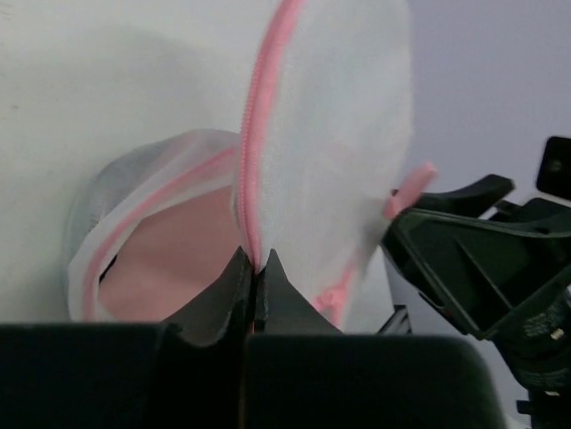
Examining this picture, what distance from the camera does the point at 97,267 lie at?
0.733 feet

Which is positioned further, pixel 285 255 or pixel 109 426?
pixel 285 255

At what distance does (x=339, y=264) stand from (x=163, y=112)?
0.675ft

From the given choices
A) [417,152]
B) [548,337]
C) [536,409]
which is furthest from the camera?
[417,152]

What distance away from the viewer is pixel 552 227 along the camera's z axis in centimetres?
21.5

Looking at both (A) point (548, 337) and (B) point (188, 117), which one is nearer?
(A) point (548, 337)

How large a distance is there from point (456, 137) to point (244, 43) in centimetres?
40.8

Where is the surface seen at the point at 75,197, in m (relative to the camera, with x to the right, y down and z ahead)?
(-0.136, -0.011, 0.248)

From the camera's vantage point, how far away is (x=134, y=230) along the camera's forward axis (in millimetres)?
245

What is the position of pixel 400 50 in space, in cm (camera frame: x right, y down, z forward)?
(5.5, -7.9, 18.7)

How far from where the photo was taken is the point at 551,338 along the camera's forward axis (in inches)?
9.71

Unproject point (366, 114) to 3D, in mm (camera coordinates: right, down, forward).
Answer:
(38, -48, 186)

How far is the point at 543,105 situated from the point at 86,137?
0.631 meters

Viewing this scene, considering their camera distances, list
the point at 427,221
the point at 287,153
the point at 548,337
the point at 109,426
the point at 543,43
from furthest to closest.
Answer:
the point at 543,43, the point at 548,337, the point at 427,221, the point at 287,153, the point at 109,426

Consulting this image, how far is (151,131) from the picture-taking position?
1.009 ft

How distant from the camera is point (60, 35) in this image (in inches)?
10.01

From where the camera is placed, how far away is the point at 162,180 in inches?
9.65

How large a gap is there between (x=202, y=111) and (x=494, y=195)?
9.93 inches

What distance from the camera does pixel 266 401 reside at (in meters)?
0.030

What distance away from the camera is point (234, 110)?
0.401m

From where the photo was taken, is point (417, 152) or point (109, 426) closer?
point (109, 426)

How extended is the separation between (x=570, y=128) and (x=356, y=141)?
0.557 m

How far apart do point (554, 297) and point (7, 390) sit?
26.6 centimetres
